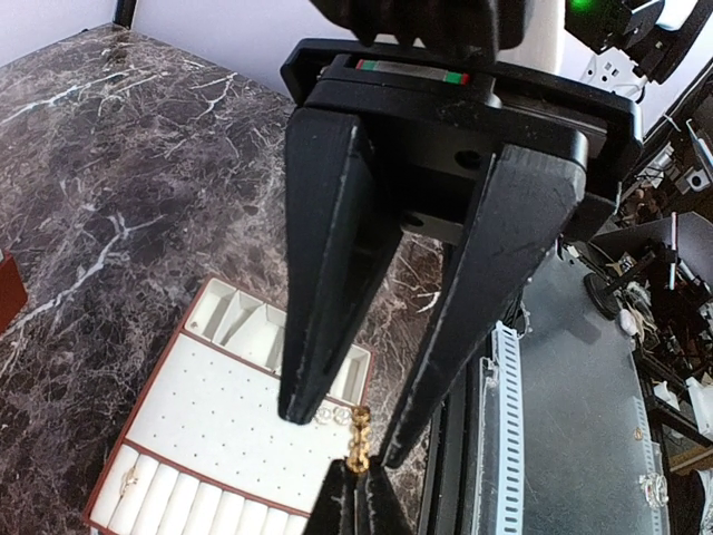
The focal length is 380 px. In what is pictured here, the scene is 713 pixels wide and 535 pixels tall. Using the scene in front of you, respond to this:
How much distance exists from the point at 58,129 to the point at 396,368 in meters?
0.457

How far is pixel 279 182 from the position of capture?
1.455 ft

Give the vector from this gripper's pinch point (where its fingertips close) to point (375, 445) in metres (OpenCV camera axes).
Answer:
(0.022, 0.092, 0.202)

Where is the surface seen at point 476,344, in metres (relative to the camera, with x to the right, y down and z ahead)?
(0.027, 0.016, 0.077)

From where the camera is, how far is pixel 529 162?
0.071 m

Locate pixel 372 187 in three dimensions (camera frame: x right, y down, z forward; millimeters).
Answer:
(7, -21, 97)

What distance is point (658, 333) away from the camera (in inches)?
95.95

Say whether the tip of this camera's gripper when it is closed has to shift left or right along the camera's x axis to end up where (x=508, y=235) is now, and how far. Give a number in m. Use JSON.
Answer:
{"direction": "right", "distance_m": 0.030}

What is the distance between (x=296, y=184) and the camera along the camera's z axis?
0.088 m

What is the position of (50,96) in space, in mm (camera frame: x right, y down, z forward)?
(-382, -223, 355)

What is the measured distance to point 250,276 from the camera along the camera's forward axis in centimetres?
34.4

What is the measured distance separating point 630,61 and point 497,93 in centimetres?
37.0

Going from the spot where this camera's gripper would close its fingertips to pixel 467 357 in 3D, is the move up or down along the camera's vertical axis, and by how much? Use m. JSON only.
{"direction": "up", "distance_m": 0.035}

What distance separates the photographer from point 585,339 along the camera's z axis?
551 mm

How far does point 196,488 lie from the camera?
0.198 meters

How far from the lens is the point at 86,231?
0.940ft

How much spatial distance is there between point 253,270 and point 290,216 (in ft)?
0.891

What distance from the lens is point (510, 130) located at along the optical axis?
74 millimetres

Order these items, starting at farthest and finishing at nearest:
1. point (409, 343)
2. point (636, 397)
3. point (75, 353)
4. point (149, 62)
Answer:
point (636, 397), point (149, 62), point (409, 343), point (75, 353)

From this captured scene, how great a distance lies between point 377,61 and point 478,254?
5.7cm

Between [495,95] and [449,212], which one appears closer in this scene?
[495,95]

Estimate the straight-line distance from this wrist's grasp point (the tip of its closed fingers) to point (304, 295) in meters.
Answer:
0.050

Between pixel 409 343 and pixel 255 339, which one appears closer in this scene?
pixel 255 339

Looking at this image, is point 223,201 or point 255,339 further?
point 223,201

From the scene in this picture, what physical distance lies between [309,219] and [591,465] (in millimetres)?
514

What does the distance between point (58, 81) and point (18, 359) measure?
39.9cm

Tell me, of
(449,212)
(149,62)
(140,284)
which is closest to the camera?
(449,212)
